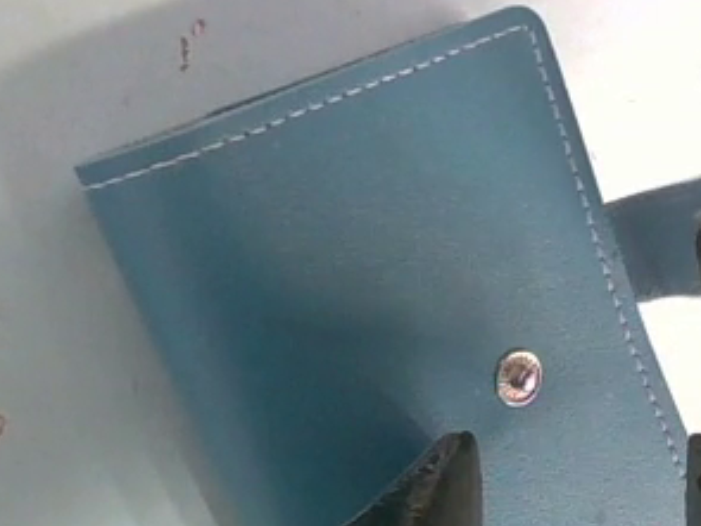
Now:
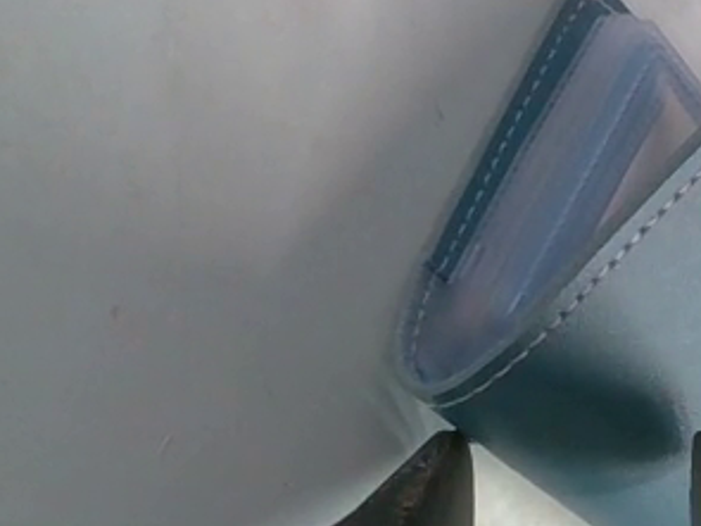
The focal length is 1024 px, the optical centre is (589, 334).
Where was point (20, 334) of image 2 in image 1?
[55, 407]
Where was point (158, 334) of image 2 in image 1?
[172, 406]
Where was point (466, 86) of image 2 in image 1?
hidden
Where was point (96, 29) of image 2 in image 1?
[122, 142]
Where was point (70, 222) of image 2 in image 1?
[98, 308]
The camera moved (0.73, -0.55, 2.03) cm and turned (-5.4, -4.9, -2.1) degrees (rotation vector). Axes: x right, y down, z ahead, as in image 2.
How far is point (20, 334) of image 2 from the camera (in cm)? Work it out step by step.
In image 1: (55, 407)
Lens distortion: small
With the camera's turn undone = (55, 407) rotated by (5.4, 4.9, 2.1) degrees = (162, 292)
Disparity in x = 162 - 20 = 142 px
Pixels from centre = 162 - 589 = -427 px
Depth = (focal length * move right - pixels from centre * move ahead) / disparity = (1024 * 0.73 - (-427) * 2.03) / 142 = (747.52 - (-866.81)) / 142 = 1614.33 / 142 = 11.4 cm
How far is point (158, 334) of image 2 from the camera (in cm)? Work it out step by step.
In image 1: (172, 406)
Lens distortion: small
With the camera's turn undone = (172, 406) rotated by (5.4, 4.9, 2.1) degrees = (271, 295)
Disparity in x = 271 - 158 = 113 px
Pixels from centre = 271 - 589 = -318 px
Depth = (focal length * move right - pixels from centre * move ahead) / disparity = (1024 * 0.73 - (-318) * 2.03) / 113 = (747.52 - (-645.54)) / 113 = 1393.06 / 113 = 12.3 cm
